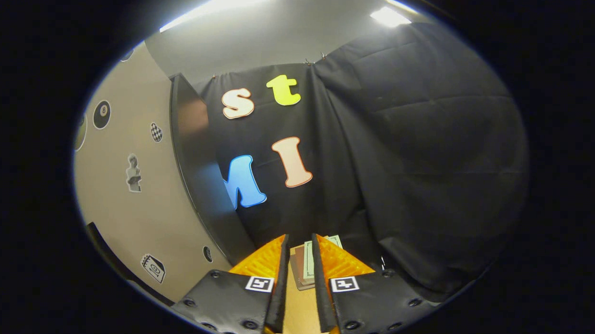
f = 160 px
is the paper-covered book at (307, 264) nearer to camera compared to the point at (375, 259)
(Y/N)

Y

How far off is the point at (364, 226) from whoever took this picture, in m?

0.816

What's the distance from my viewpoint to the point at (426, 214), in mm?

482

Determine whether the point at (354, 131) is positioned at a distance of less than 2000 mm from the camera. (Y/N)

Y

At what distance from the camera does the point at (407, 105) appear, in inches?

19.0

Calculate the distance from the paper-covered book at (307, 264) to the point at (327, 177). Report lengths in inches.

22.6

